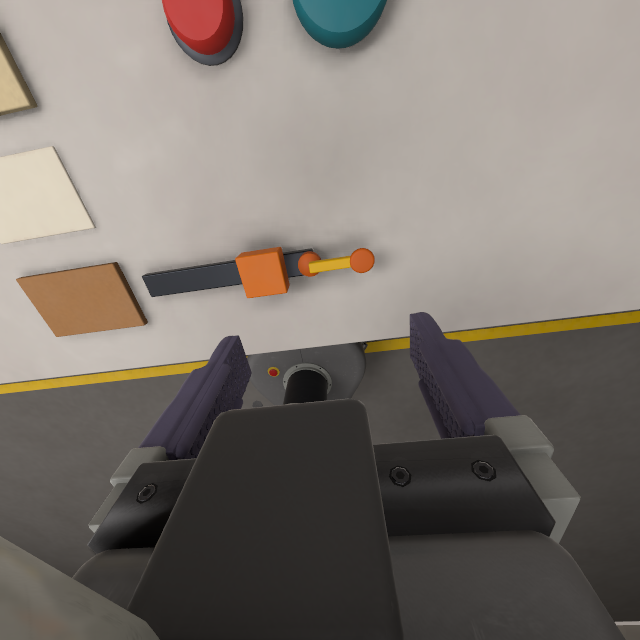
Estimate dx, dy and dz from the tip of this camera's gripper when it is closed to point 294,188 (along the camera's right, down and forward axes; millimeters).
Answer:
(-31, -161, 147)

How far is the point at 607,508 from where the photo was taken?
188.7cm

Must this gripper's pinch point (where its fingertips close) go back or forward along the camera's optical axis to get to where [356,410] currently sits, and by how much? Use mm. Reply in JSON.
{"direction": "back", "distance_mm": 106}

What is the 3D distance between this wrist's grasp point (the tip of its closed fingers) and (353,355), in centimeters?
89.7

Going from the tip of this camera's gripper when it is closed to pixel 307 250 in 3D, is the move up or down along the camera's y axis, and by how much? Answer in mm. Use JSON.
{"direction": "up", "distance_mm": 97}

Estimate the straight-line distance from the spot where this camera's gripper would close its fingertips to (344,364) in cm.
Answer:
91.9

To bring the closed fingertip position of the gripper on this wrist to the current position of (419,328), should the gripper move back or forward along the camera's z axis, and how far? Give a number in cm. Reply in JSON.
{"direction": "back", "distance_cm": 2.6}

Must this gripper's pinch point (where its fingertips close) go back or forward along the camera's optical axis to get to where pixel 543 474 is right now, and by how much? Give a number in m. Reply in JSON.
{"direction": "back", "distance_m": 0.092}

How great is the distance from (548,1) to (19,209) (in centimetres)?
57.1

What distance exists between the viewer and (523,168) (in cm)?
28.9

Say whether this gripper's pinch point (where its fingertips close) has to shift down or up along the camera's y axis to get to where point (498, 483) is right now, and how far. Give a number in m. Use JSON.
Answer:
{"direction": "down", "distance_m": 0.019}

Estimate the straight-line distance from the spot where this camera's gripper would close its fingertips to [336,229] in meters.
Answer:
0.206

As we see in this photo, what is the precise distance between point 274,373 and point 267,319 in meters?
0.732

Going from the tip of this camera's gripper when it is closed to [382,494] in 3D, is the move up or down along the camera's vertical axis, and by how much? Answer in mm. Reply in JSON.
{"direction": "down", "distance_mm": 23}

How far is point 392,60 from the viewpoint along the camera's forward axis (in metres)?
0.252

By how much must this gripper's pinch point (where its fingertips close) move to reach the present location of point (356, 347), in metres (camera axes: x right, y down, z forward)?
(0.135, 0.089, 0.873)

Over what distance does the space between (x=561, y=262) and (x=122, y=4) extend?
1.708ft

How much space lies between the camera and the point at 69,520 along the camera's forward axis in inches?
85.77

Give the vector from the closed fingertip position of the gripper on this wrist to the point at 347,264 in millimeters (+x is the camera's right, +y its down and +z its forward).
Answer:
(28, -77, 148)

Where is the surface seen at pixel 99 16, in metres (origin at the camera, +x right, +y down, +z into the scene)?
(-0.197, -0.271, 0.244)
